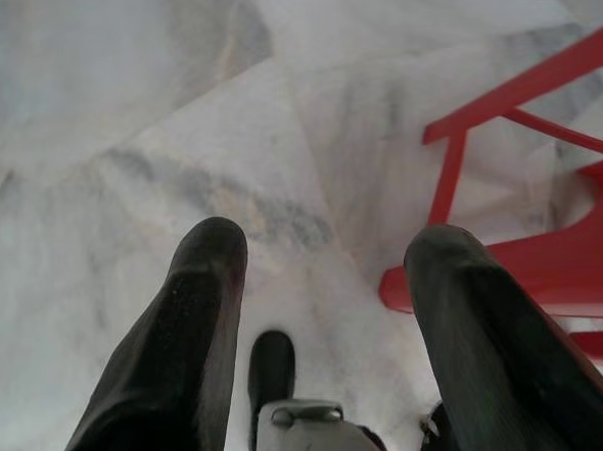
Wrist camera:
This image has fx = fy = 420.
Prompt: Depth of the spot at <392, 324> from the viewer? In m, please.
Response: 0.705 metres.

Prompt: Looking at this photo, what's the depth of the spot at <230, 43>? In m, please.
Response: 0.746 metres.

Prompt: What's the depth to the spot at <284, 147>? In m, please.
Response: 0.733 metres.

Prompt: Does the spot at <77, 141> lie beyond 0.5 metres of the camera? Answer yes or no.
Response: Yes.

